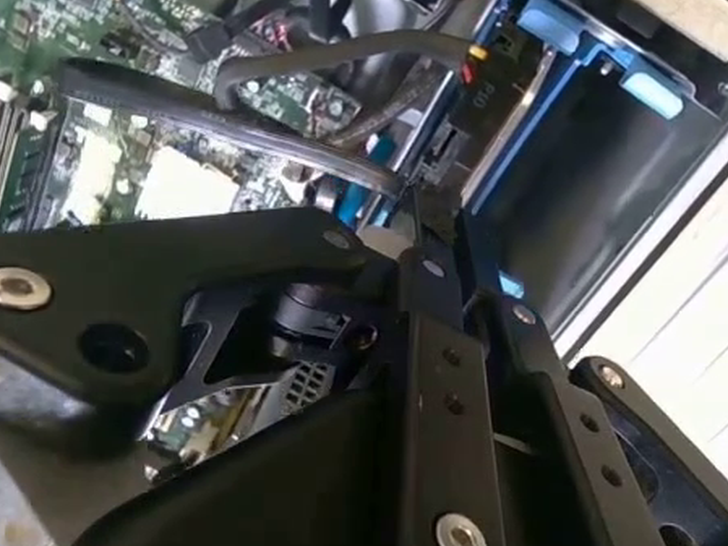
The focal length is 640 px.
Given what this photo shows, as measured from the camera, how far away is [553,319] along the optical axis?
20.4 cm

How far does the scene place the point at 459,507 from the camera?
0.068 m

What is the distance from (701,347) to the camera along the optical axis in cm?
36.4

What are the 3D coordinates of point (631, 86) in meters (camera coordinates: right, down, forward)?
(0.069, -0.048, 0.158)

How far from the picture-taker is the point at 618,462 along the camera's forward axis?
0.083 meters

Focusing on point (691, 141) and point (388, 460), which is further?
point (691, 141)

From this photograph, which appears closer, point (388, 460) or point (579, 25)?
point (388, 460)

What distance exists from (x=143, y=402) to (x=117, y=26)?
0.300 m

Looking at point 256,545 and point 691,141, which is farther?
point 691,141

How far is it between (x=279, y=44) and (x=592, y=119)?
14.9 centimetres

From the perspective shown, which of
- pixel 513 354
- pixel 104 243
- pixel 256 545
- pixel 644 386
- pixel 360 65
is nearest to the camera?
pixel 256 545

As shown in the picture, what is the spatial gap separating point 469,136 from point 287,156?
0.181ft

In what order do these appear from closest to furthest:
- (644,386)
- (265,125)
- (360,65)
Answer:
1. (265,125)
2. (360,65)
3. (644,386)

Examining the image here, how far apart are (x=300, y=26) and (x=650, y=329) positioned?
0.843ft

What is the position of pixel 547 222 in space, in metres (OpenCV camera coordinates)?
(0.075, -0.021, 0.258)

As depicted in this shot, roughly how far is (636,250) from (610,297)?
16mm

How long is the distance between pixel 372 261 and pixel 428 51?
0.078 m

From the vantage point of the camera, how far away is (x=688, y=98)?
0.523 feet

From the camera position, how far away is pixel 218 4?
1.040 feet

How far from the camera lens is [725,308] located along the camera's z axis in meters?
0.350

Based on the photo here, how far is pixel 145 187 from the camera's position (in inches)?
13.73

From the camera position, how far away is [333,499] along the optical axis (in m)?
0.071

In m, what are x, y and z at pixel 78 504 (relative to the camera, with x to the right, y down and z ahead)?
(-0.028, 0.023, 0.065)
